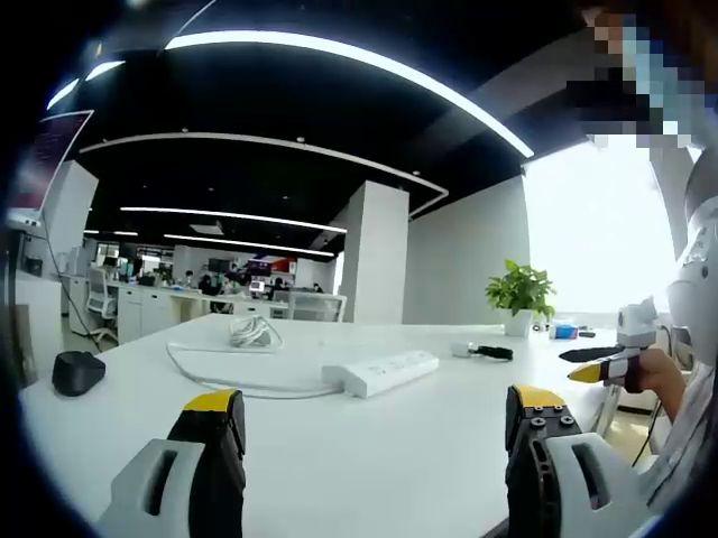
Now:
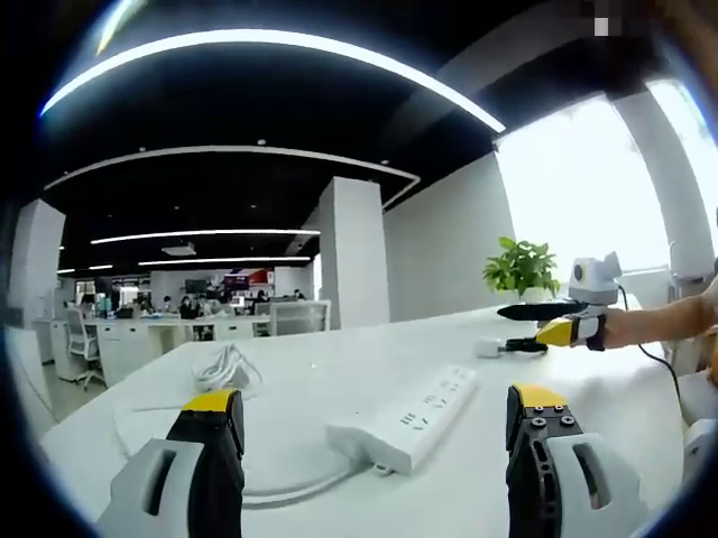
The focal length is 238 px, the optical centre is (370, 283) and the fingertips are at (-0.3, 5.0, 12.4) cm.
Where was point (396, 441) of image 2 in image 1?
[361, 375]
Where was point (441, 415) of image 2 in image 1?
[398, 373]
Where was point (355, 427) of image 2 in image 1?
[340, 366]
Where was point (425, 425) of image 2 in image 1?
[383, 374]
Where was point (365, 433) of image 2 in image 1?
[345, 370]
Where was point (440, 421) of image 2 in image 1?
[396, 376]
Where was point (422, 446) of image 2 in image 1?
[377, 384]
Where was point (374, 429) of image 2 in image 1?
[351, 368]
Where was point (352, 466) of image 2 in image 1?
[332, 389]
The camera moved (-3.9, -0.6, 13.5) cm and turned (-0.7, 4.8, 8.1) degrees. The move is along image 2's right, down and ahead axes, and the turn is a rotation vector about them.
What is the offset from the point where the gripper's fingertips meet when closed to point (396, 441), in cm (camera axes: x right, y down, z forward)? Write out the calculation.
Same point in image 1: (361, 375)
Lens distortion: too large to triangulate
Estimated depth ~ 15.3 cm
Right of the camera ~ 2.0 cm
Down from the camera ~ 12.1 cm
From the fingertips = (right, down, depth) - fingertips = (2.0, 12.1, 15.3) - (-0.3, 5.0, 12.4) = (2.3, 7.1, 2.9) cm
If I closed now, would that point be between the fingertips? no
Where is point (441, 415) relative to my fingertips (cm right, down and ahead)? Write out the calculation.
Same point in image 1: (398, 373)
Lens distortion: too large to triangulate
Estimated depth ~ 19.5 cm
Right of the camera ~ 6.8 cm
Down from the camera ~ 12.5 cm
From the fingertips = (right, down, depth) - fingertips = (6.8, 12.5, 19.5) - (-0.3, 5.0, 12.4) = (7.1, 7.5, 7.1) cm
If I closed now, would that point be between the fingertips? no
